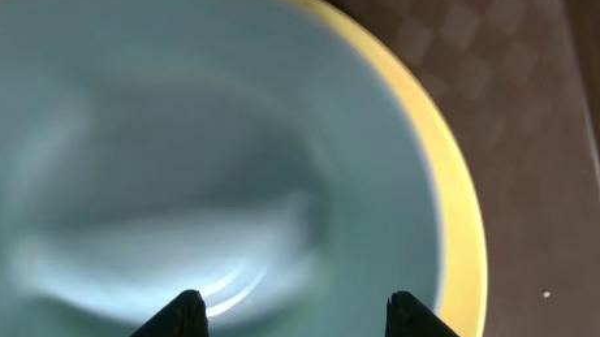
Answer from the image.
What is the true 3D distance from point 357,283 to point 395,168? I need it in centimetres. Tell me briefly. 3.8 centimetres
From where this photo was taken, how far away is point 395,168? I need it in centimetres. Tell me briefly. 12.4 centimetres or so.
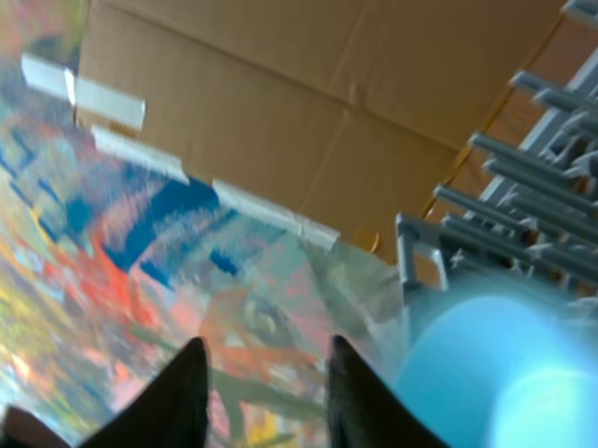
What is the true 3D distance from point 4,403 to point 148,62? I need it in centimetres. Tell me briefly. 115.0 centimetres
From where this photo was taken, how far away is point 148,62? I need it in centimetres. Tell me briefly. 59.8 centimetres or so.
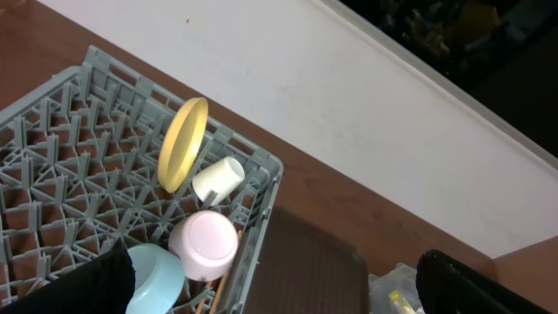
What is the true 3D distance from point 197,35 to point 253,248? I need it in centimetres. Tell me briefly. 50.8 centimetres
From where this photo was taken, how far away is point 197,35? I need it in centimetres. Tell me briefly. 74.3 centimetres or so.
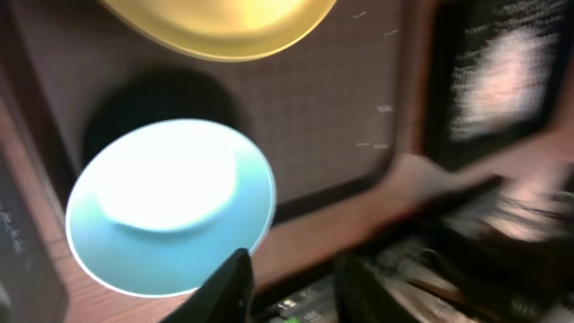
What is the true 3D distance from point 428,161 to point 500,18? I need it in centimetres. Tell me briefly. 19.1 centimetres
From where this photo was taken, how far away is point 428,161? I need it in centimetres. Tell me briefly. 37.6 centimetres or so.
